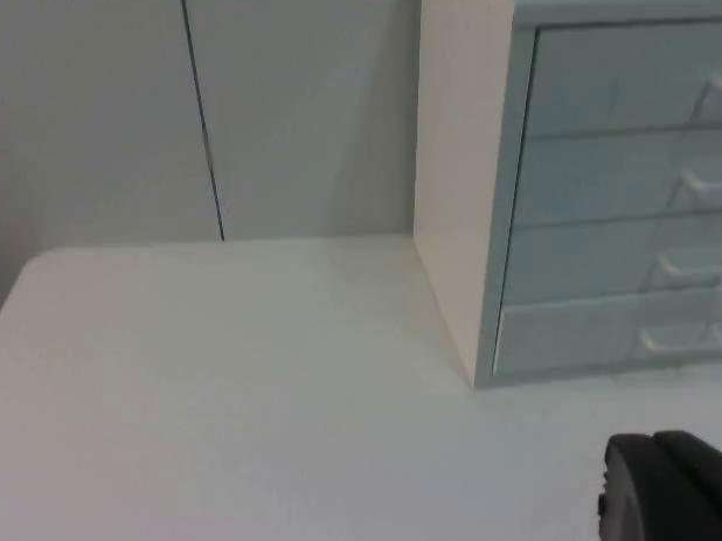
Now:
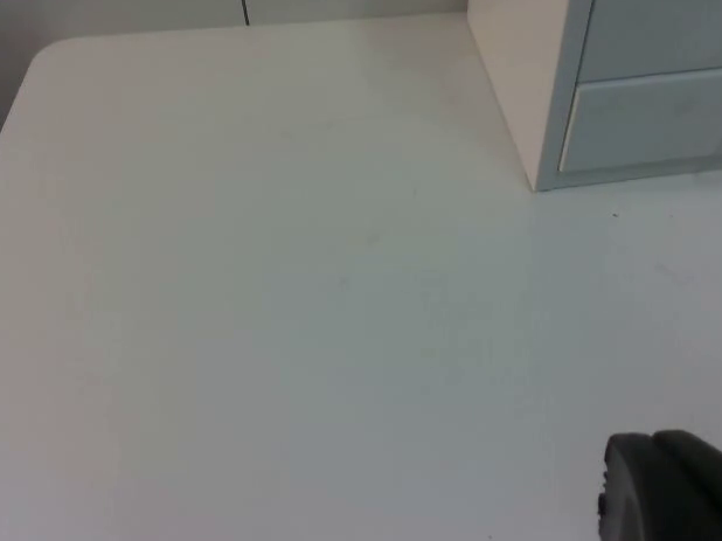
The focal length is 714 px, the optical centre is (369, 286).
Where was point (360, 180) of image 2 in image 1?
[319, 380]
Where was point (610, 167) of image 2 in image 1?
[537, 372]
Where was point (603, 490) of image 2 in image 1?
on the gripper
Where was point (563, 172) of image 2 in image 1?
[497, 373]
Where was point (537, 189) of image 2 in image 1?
[475, 386]
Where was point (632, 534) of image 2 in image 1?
on the gripper
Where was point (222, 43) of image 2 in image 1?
[198, 255]
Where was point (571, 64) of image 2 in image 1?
[496, 290]
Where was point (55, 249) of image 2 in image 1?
[33, 449]
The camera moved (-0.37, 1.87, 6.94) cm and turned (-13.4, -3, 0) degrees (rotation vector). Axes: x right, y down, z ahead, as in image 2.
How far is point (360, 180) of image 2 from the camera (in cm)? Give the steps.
Same point in image 1: (319, 380)
Lens distortion: small
With the camera's turn undone = (319, 380) rotated by (13.4, 3, 0) degrees = (357, 212)
Shift in y = 212 - 180 = 32 px
Pixels from centre = 212 - 286 = -74 px
Depth = (focal length * move down - pixels from centre * move ahead) / shift = (714 * 1.87 - (-74) * 6.94) / 32 = (1335.18 - (-513.56)) / 32 = 1848.74 / 32 = 57.8 cm
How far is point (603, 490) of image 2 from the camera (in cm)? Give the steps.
Same point in image 1: it moves with the camera, so can't triangulate
Estimated depth ≈ 40.5 cm
